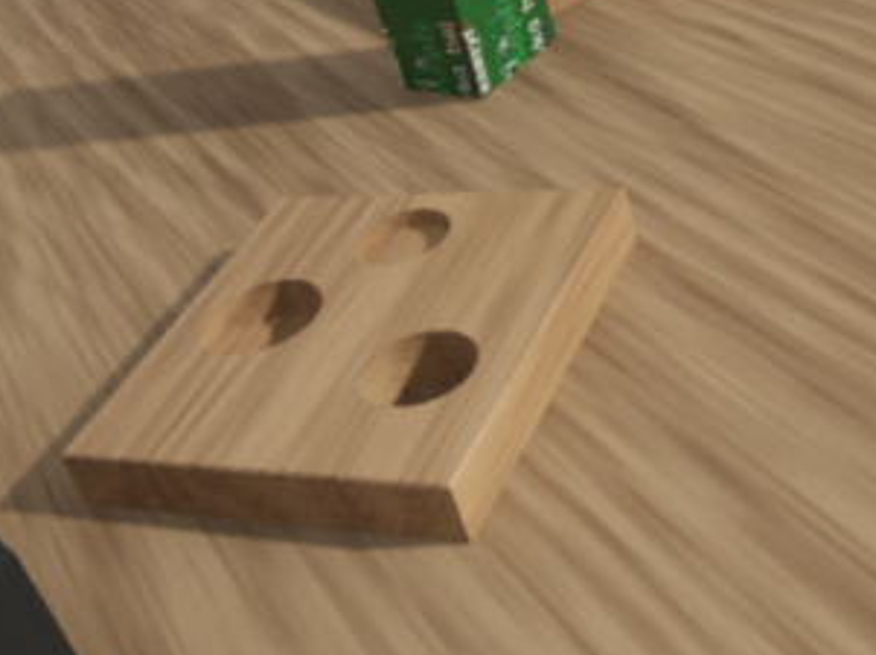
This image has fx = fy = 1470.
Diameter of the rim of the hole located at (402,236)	0.8 inches
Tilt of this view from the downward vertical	58°
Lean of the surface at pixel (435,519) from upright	0°
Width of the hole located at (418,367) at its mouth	0.8 inches
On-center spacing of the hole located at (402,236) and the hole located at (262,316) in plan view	1.2 inches
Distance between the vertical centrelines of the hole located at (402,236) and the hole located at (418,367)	1.8 inches
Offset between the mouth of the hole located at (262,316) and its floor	0.3 inches
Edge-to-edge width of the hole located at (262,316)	0.9 inches
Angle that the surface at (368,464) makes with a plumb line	88°
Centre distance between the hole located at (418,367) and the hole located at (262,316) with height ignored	1.6 inches
